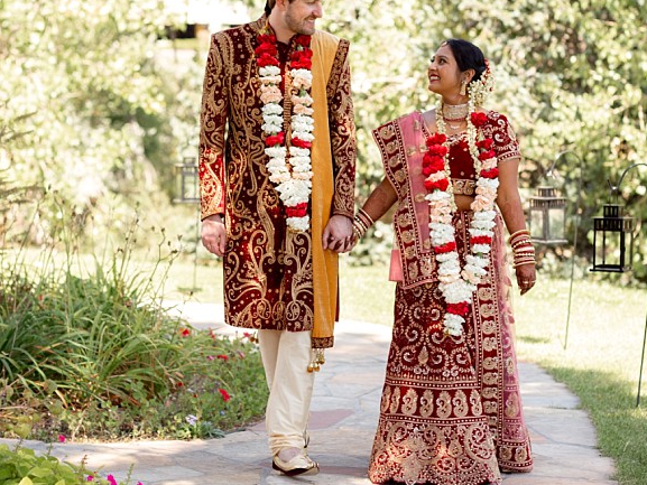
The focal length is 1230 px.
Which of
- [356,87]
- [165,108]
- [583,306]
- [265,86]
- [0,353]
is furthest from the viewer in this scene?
[165,108]

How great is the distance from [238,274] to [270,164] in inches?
18.5

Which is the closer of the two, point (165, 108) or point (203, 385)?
point (203, 385)

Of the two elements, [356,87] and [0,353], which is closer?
[0,353]

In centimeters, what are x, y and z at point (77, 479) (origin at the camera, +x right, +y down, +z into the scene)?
(-75, 73, 379)

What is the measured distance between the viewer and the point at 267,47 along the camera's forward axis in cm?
491

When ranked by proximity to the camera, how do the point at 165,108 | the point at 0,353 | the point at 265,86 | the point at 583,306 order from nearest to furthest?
the point at 265,86, the point at 0,353, the point at 583,306, the point at 165,108

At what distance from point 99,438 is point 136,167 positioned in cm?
1194

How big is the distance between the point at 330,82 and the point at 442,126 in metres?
0.49

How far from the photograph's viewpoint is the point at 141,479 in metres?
4.85

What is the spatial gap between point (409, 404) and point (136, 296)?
241cm

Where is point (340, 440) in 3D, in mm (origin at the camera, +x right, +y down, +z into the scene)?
(77, 911, 5709)

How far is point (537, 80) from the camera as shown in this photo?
1284 centimetres

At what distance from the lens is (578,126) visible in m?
12.0

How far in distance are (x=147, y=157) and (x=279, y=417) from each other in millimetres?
13014

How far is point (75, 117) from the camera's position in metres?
16.8

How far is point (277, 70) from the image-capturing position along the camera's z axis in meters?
4.89

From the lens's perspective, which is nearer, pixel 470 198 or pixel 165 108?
pixel 470 198

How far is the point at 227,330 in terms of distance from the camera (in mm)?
8844

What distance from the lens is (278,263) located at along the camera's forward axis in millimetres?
4925

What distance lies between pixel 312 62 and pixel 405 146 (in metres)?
0.51

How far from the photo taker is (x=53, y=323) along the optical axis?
21.1 feet

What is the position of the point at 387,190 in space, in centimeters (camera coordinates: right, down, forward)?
(27, -22, 516)
